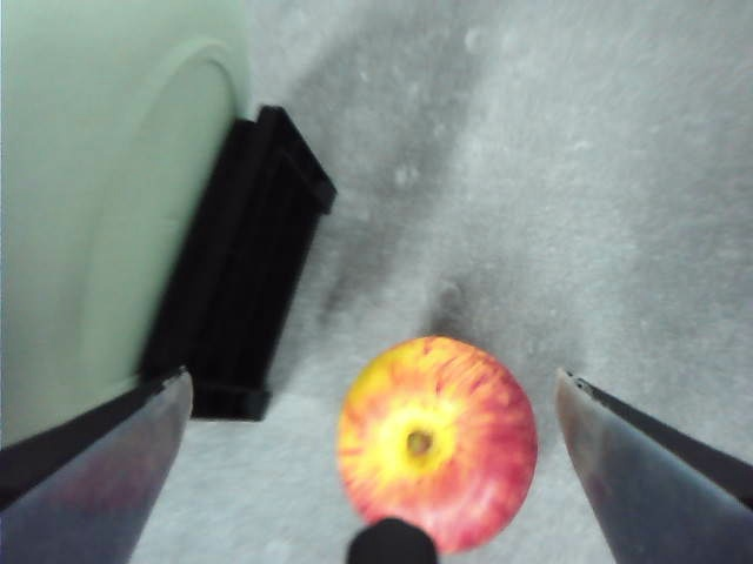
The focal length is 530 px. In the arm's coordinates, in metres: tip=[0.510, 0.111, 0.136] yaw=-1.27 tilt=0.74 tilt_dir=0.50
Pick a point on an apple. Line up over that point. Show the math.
Apple: at (438, 447)
Where the gripper would land: (408, 404)
Error right in the image ≈ 0.008 m
Error up in the image ≈ -0.013 m
Image right, in the arm's axes = (cos(yaw), sin(yaw)) = (cos(-1.27), sin(-1.27)) = (0.296, -0.955)
Image up, in the arm's axes = (-sin(yaw), cos(yaw)) = (0.955, 0.296)
Move = error right · image right + error up · image up = 0.008 · (0.296, -0.955) + (-0.013) · (0.955, 0.296) = (-0.010, -0.011) m
New position = tip + move = (0.510, 0.111) + (-0.010, -0.011) = (0.500, 0.100) m
Distance to move = √((-0.010)² + (-0.011)²) = 0.015 m
Lined up before the move (within 0.02 m)? 0.015 < 0.02, so yes
